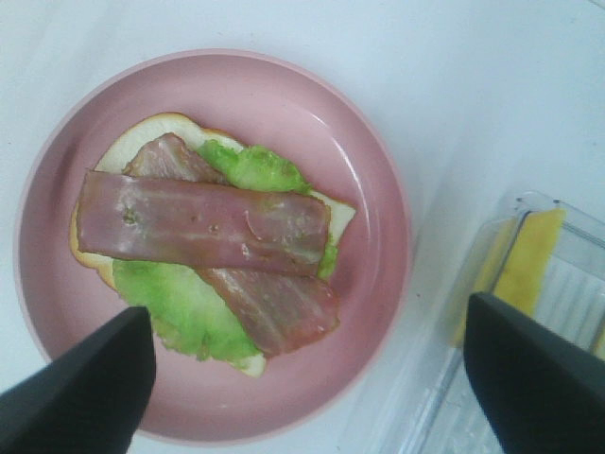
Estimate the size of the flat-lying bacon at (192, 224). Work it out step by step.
True size ≈ 12.6 cm
Endpoints: (77, 211), (326, 240)
Size in the image = sqrt((326 - 77)^2 + (240 - 211)^2) = 251 px
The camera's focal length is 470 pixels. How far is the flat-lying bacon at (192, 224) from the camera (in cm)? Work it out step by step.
Distance from the camera = focal length * true size / size in the image = 470 * 12.6 / 251 = 23.6 cm
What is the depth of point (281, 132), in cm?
27.6
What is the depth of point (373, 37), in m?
0.292
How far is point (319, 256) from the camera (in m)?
0.248
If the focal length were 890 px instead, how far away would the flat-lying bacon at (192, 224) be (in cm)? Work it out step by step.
Distance from the camera = focal length * true size / size in the image = 890 * 12.6 / 251 = 44.7 cm
